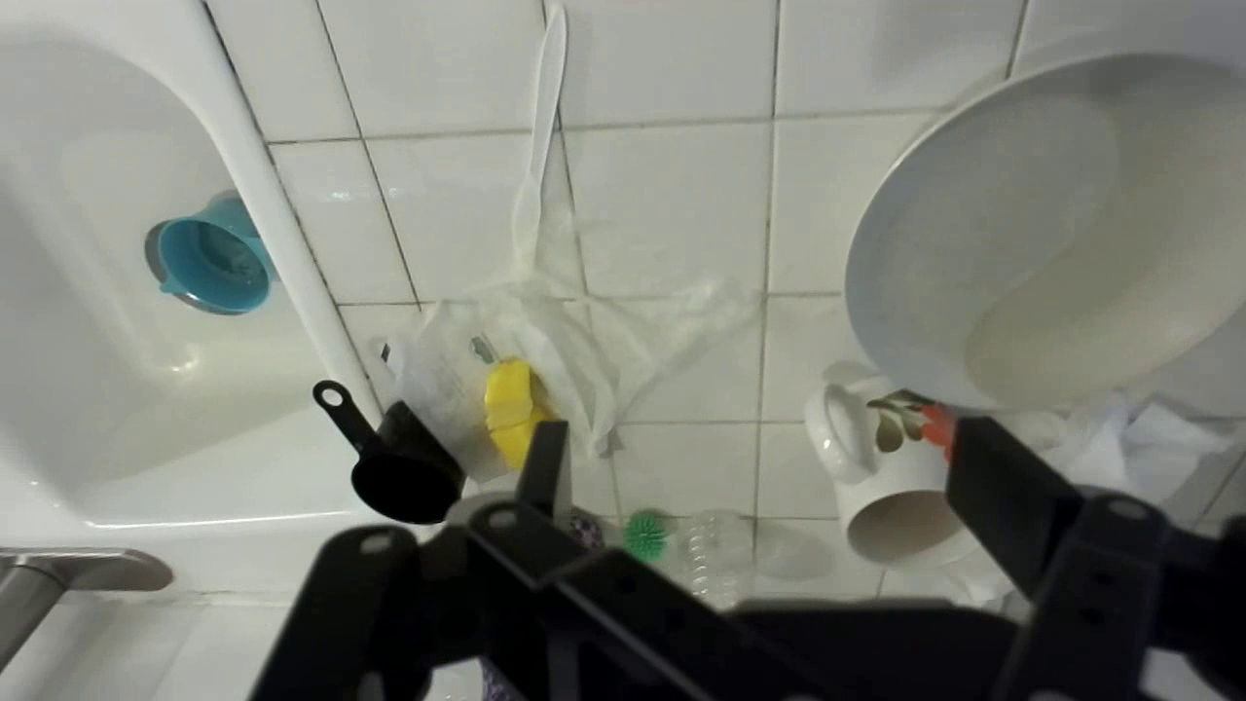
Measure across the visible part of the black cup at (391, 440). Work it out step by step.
Physical size ≈ 6.3 cm
Edge pixels: (351, 477), (417, 418)
Apparent size = √((417 - 351)² + (477 - 418)²) = 89 px
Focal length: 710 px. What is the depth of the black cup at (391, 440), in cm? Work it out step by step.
Depth = focal length · physical size / apparent size = 710 · 6.3 / 89 = 50.3 cm
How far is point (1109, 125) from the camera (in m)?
0.344
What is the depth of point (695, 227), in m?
0.407
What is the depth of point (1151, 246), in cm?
38.5
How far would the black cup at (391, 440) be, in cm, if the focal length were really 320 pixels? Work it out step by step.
Depth = focal length · physical size / apparent size = 320 · 6.3 / 89 = 22.7 cm
